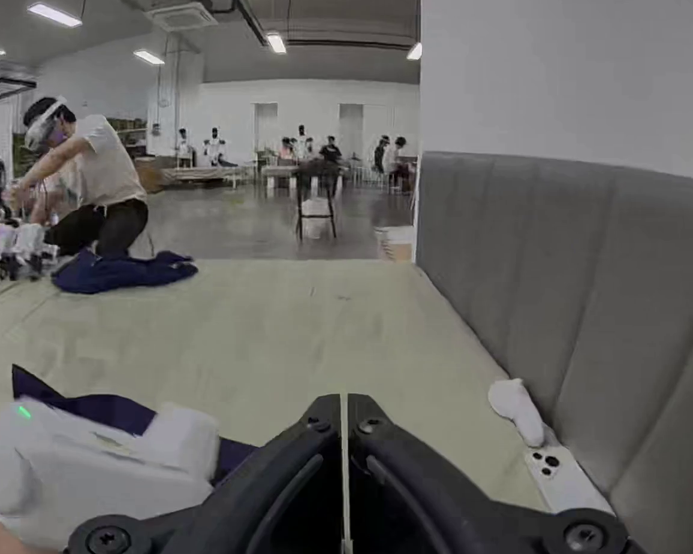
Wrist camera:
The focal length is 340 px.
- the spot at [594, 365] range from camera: 13.3 inches
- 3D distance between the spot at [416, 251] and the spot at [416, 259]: 1.0 inches
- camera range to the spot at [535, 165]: 18.4 inches
